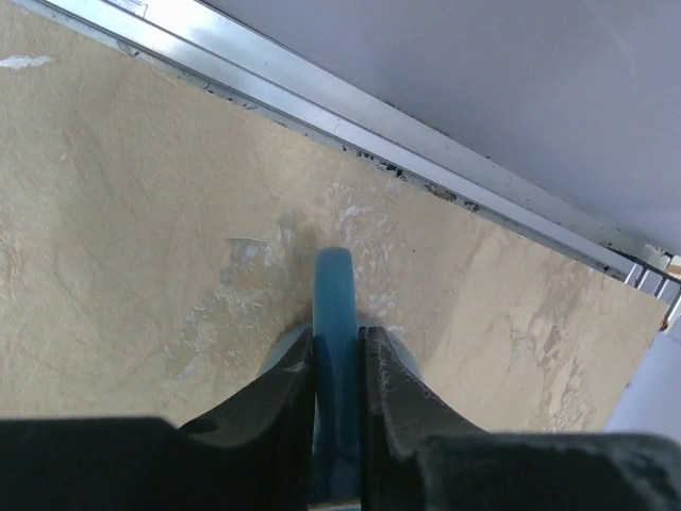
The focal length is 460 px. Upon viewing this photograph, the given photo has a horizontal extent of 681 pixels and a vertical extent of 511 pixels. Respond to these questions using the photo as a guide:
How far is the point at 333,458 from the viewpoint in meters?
0.115

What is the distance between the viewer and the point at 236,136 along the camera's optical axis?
186 mm

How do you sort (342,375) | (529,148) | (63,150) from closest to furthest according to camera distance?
(342,375), (63,150), (529,148)

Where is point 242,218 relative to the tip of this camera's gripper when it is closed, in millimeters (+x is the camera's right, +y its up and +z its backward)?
(-44, 42, -50)

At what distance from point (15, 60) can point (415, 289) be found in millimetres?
187

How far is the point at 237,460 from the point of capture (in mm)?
46

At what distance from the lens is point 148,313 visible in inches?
7.73

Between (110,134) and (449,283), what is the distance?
17.3 cm

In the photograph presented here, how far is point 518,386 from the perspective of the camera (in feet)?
0.966

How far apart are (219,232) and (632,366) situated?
32.3cm

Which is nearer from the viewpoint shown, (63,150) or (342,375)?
(342,375)

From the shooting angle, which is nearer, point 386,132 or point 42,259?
point 42,259

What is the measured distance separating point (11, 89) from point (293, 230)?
0.109 meters

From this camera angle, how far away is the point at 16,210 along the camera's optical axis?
0.555 ft

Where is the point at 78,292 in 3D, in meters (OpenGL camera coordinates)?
(-0.102, -0.014, -0.185)

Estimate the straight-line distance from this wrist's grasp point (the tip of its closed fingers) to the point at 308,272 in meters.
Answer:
0.072

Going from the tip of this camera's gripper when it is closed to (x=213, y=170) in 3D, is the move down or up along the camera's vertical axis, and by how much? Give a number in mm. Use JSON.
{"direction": "up", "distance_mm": 60}

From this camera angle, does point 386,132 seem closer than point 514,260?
Yes

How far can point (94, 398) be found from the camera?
0.656 ft

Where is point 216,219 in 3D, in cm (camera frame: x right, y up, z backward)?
(-5.1, 1.5, -19.4)

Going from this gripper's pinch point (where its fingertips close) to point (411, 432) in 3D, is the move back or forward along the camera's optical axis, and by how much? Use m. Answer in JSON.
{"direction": "back", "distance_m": 0.076}

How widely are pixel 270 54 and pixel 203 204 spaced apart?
73mm

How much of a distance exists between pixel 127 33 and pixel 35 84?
1.56 inches

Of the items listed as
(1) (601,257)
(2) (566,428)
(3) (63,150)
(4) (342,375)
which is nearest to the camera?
(4) (342,375)

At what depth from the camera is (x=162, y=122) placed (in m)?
0.176

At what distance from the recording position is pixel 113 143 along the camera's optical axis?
17.3 centimetres

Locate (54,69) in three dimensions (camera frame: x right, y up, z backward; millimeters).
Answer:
(-96, 62, -160)
